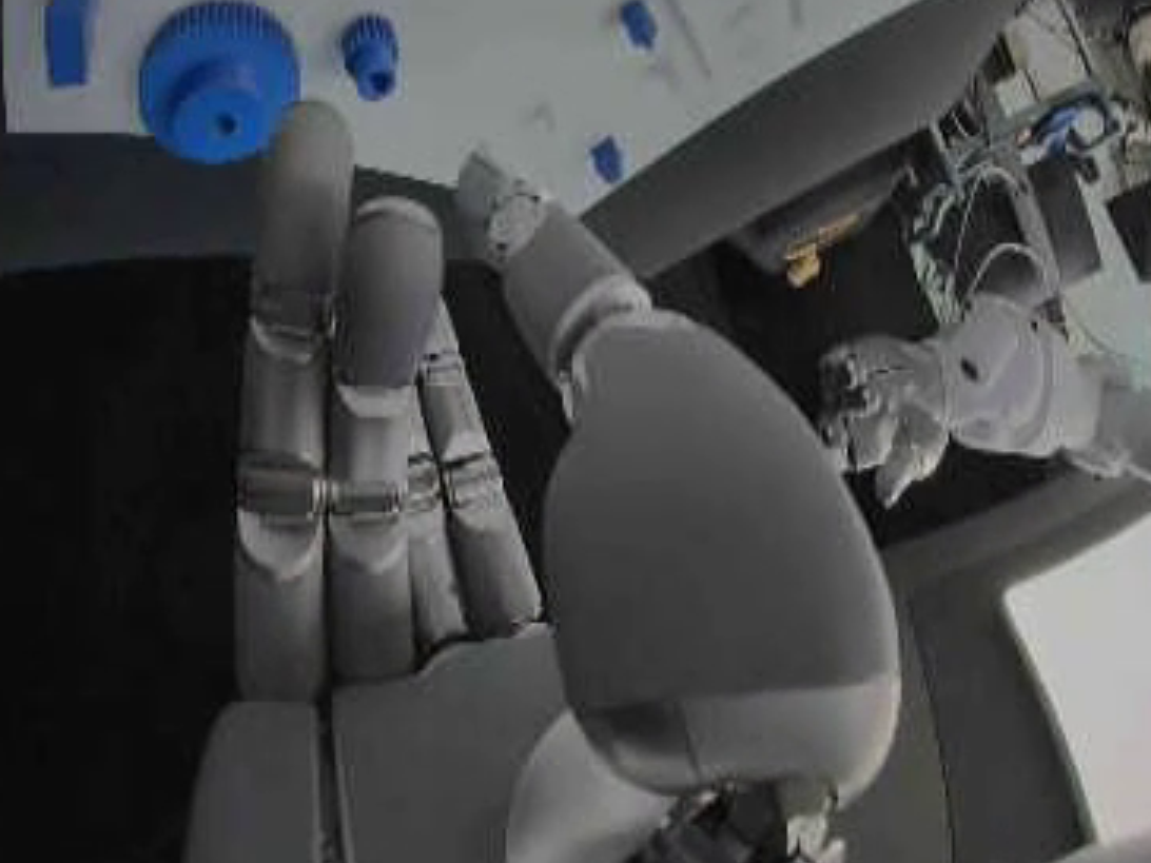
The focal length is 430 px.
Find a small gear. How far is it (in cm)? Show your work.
Pixel: (371, 55)
Edges: (368, 14), (368, 99)
Size in pixels = 99 - 14 = 85 px
True size: about 2.7 cm
Distance from the camera = focal length * true size / size in pixels = 430 * 2.7 / 85 = 13.7 cm
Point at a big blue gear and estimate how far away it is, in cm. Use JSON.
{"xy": [219, 80], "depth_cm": 9.8}
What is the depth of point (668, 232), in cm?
55.2
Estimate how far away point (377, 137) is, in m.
0.187
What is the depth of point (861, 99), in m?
0.340
